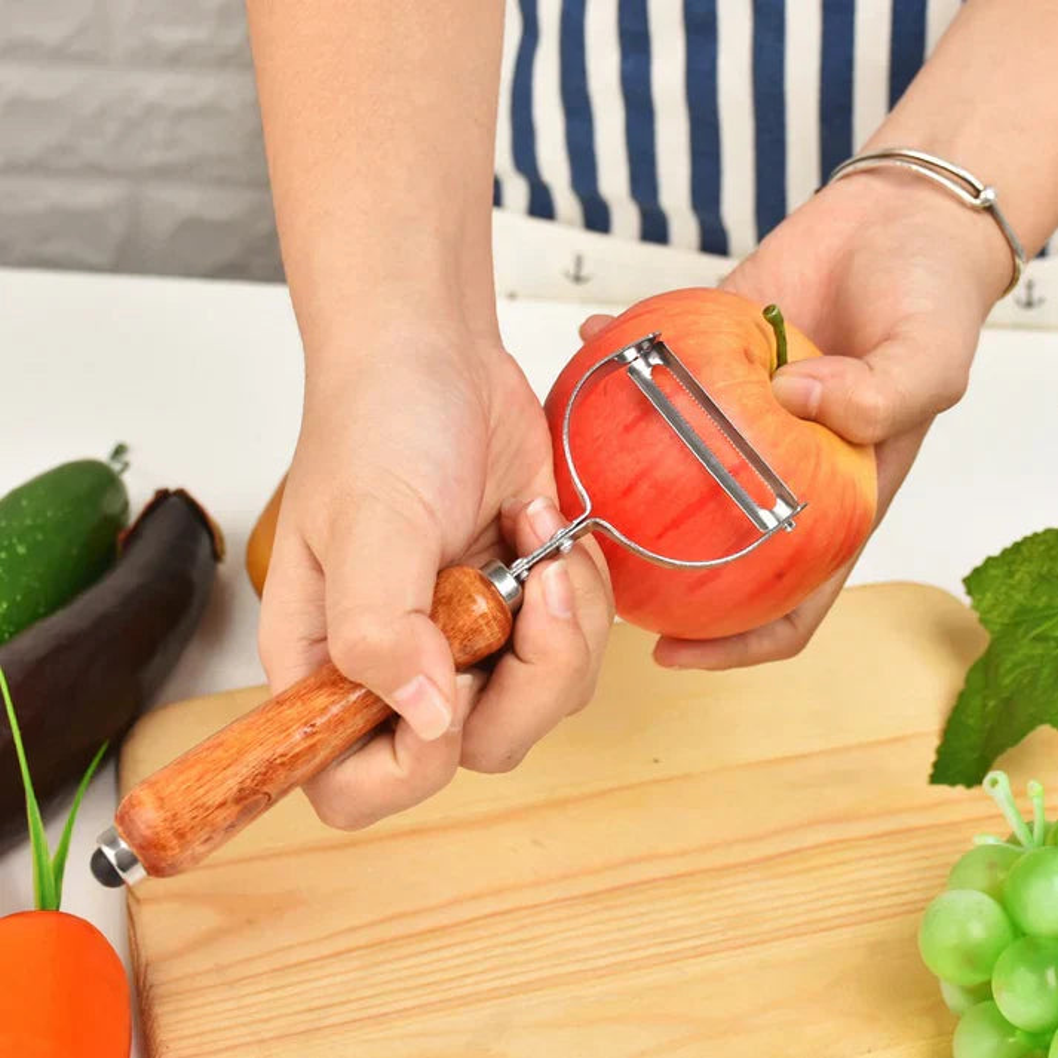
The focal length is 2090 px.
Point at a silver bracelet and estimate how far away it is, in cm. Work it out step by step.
Location: (947, 181)
Endpoints: (856, 155), (1024, 251)
Apparent size = sqrt((1024 - 856)^2 + (251 - 155)^2) = 193 px
Real size ≈ 5.7 cm
Depth = focal length * real size / apparent size = 2090 * 5.7 / 193 = 61.7 cm
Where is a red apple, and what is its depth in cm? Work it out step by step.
Location: (686, 491)
Endpoints: (635, 304), (772, 619)
Apparent size = sqrt((772 - 635)^2 + (619 - 304)^2) = 344 px
Real size ≈ 8.5 cm
Depth = focal length * real size / apparent size = 2090 * 8.5 / 344 = 51.6 cm
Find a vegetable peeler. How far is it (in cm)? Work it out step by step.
Location: (466, 625)
Endpoints: (98, 874), (727, 423)
Apparent size = sqrt((727 - 98)^2 + (874 - 423)^2) = 774 px
Real size ≈ 17.2 cm
Depth = focal length * real size / apparent size = 2090 * 17.2 / 774 = 46.4 cm
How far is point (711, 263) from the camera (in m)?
0.795
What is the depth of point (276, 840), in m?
0.584
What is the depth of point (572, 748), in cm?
61.5
